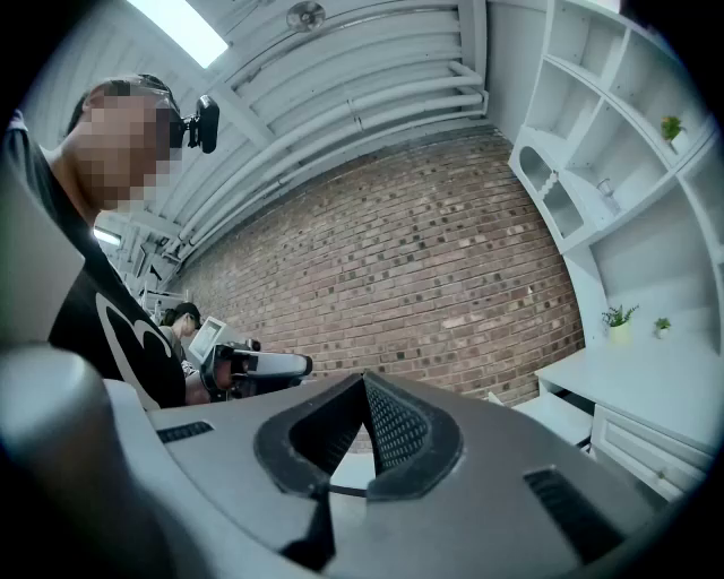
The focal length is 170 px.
Give me the depth of pixel column 430, row 303. Use a full sentence.
The range from the camera to pixel column 430, row 303 is 889 mm.
what is distance of pixel column 467, row 385 to the camera
Use a full sentence.
In this image, the depth of pixel column 467, row 385 is roughly 748 mm.
how far away is pixel column 345, row 317 from pixel column 429, row 340
Use a full sentence.
In the real scene, pixel column 429, row 340 and pixel column 345, row 317 are separated by 498 mm, point to point.
From this vantage point, how far off is pixel column 296, row 178? Use a full sentence.
Seen from the camera, pixel column 296, row 178 lies at a depth of 1355 mm.
Estimate depth: pixel column 332, row 244. Use a full sentence.
Relative to the camera, pixel column 332, row 244 sits at a depth of 1152 mm.
Okay, pixel column 345, row 317 versus pixel column 429, row 340: which one's closer to the camera? Use a full sentence.
Between pixel column 345, row 317 and pixel column 429, row 340, the lens is nearest to pixel column 429, row 340.
Pixel column 214, row 355 is how far from the camera? Use a full sentence.
In this image, the depth of pixel column 214, row 355 is roughly 177 mm.
